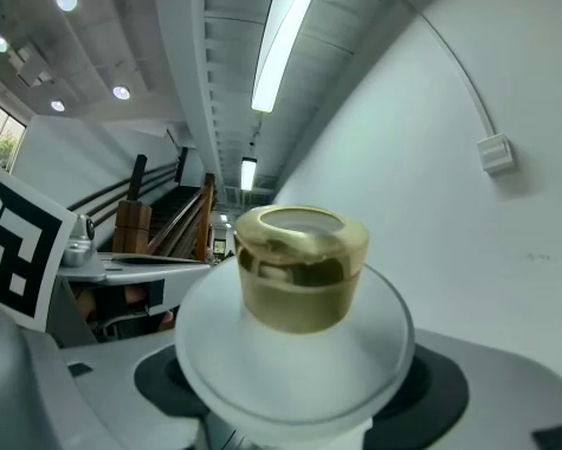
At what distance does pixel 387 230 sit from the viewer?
2.226 ft

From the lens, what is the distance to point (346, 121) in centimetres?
107.3

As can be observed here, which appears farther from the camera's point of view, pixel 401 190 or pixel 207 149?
pixel 207 149

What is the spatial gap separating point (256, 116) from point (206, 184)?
4.673ft

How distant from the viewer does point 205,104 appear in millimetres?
1480

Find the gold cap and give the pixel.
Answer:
(298, 263)

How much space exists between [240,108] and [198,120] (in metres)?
0.465

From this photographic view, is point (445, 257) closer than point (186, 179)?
Yes

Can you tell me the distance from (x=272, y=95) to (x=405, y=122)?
981 mm

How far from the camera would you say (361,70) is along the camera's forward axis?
0.888 metres

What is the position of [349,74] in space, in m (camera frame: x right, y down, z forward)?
(0.480, -1.109, 1.034)

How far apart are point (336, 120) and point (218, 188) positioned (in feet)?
9.488

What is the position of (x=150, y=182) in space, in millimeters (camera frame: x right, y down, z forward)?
(-2651, -864, 3203)

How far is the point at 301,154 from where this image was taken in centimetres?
202.2

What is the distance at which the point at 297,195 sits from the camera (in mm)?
2013

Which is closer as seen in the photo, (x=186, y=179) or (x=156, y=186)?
(x=156, y=186)

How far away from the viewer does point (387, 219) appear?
2.246 feet

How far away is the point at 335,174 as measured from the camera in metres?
1.182
